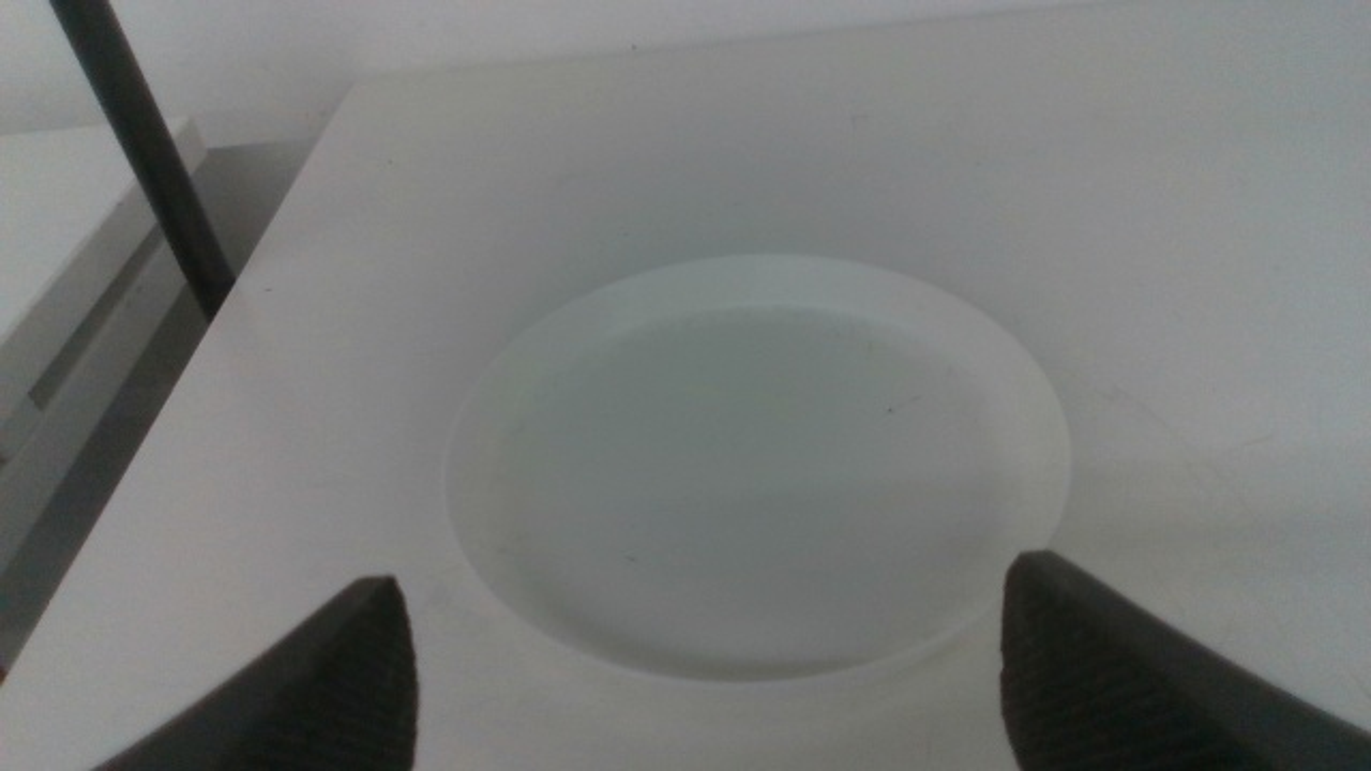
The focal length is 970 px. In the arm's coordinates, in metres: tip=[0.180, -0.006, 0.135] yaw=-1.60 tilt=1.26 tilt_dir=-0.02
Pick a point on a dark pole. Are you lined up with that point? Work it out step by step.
Dark pole: at (198, 232)
Spot straight below the gripper: below the picture
Error right in the picture ≈ -0.211 m
Error up in the picture ≈ 0.291 m
Picture right, in the arm's axes = (cos(yaw), sin(yaw)) = (cos(-1.60), sin(-1.60)) = (-0.029, -1.000)
Picture up, in the arm's axes = (-sin(yaw), cos(yaw)) = (1.000, -0.029)
Move = error right · picture right + error up · picture up = -0.211 · (-0.029, -1.000) + 0.291 · (1.000, -0.029) = (0.297, 0.203) m
Target = tip + move = (0.180, -0.006) + (0.297, 0.203) = (0.477, 0.197) m
Length of the move = √(0.297² + 0.203²) = 0.360 m
Lined up (within 0.02 m)? 0.360 ≥ 0.02, so no
